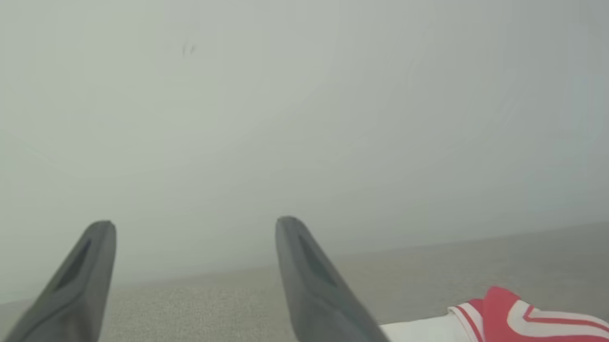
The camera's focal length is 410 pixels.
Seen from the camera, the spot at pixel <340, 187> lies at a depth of 25.7 inches.
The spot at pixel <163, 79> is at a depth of 21.5 inches.
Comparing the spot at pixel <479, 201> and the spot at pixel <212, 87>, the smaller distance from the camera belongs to the spot at pixel <212, 87>.
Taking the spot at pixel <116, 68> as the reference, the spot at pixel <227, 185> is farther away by 3.3 inches.
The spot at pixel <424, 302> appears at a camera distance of 15.6 inches.
